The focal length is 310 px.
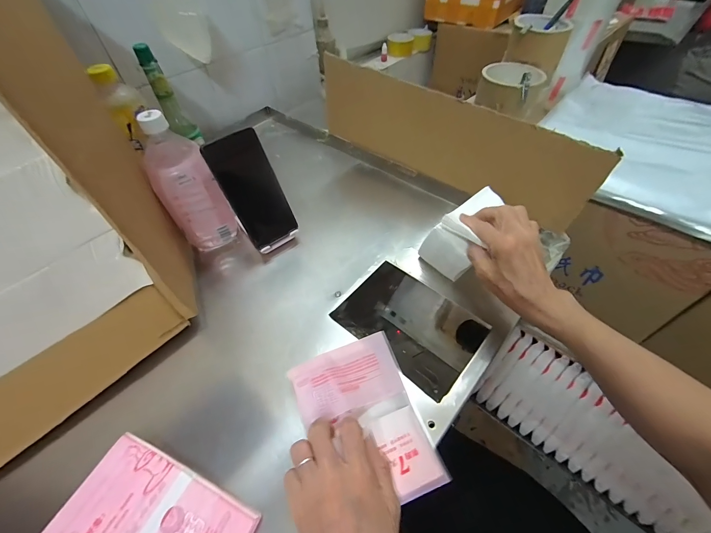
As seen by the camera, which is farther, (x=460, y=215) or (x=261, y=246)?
(x=261, y=246)

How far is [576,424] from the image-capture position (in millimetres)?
380

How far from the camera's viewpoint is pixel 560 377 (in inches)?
15.43

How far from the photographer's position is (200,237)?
18.67 inches

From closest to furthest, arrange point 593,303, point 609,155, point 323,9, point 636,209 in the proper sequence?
point 609,155, point 636,209, point 593,303, point 323,9

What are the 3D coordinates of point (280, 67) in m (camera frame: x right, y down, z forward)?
(-0.176, -0.470, 0.722)

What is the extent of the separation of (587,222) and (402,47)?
84.0 centimetres

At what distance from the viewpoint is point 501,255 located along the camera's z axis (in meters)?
0.329

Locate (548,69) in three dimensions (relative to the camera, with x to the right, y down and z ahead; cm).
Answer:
(34.1, -35.0, 54.4)

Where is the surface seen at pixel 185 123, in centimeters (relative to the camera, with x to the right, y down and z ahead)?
(-27.2, -22.9, 49.2)

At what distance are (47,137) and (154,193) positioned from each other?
186mm

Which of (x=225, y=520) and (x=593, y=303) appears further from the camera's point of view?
(x=593, y=303)

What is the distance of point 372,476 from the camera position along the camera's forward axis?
266 mm

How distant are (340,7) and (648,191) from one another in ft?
2.966

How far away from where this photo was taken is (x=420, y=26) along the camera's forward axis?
1.110 meters

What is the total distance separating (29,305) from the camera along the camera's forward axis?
0.393m

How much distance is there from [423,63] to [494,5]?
0.254 meters

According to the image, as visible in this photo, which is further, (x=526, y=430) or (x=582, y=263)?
(x=582, y=263)

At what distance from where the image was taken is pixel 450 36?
40.58 inches

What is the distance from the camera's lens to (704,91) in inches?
41.94

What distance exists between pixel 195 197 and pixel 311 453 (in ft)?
1.171

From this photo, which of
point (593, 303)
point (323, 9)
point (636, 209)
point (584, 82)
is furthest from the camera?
point (323, 9)

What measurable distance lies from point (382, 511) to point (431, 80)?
1301 mm
